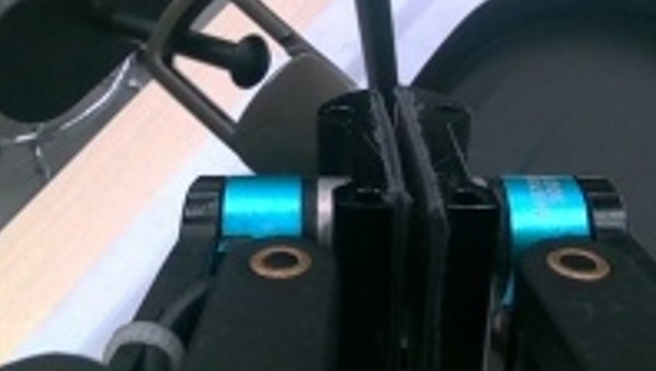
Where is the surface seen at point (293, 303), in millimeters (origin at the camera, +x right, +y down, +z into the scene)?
(-3, 11, 68)

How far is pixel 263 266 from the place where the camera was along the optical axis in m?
0.075

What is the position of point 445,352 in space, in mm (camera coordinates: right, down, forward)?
(14, 20, 88)

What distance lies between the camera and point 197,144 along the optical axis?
1.225 ft

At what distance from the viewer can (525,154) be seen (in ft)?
1.087

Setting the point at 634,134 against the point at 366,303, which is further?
the point at 634,134

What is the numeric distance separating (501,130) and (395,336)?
0.267m

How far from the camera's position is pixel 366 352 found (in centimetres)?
8.9

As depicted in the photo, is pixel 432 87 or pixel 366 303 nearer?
pixel 366 303

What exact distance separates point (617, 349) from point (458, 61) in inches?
12.22

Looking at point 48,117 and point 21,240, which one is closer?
point 48,117

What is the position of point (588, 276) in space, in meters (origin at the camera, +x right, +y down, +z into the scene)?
(0.026, 0.009, 0.073)

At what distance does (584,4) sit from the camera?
363 millimetres

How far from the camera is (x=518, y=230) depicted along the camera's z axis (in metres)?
0.085

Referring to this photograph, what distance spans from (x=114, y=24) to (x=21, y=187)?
3.927ft

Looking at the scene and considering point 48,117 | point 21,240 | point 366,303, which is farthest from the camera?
point 21,240

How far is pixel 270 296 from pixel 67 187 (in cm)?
32.9

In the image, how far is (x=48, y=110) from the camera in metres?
0.129

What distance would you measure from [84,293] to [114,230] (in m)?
0.036

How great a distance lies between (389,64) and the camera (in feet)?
0.862

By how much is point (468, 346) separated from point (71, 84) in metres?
0.086

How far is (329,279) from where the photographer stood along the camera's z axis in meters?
0.072

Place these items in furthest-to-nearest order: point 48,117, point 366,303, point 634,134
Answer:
point 634,134 → point 48,117 → point 366,303
